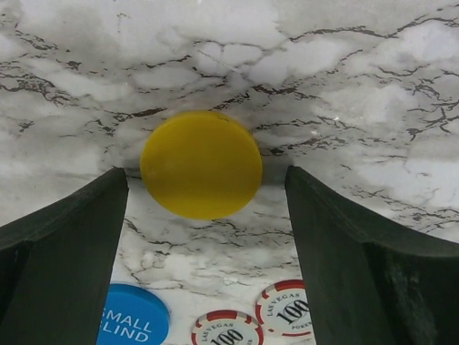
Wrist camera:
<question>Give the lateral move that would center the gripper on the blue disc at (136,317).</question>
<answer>left 39 mm</answer>
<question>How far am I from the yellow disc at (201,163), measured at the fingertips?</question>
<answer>about 8 mm</answer>
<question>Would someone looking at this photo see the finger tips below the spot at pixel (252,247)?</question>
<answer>no</answer>
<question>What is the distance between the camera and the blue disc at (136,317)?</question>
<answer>about 188 mm</answer>
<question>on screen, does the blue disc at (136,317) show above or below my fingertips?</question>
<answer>below</answer>
